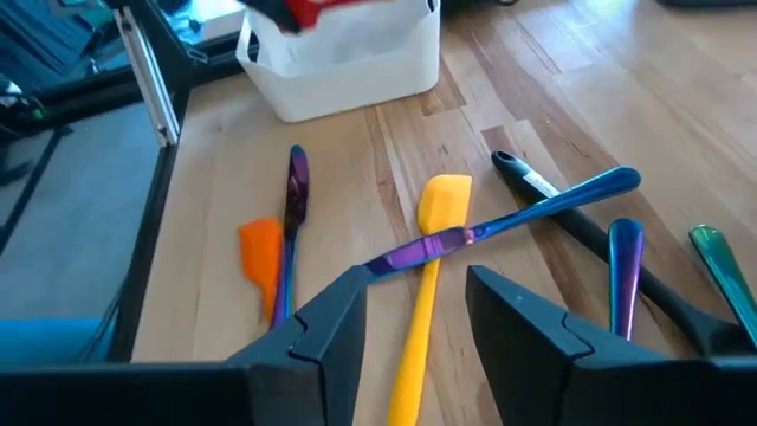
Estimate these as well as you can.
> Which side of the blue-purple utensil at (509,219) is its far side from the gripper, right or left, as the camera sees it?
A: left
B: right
B
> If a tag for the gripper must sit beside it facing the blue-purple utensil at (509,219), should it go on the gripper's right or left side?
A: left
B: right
B
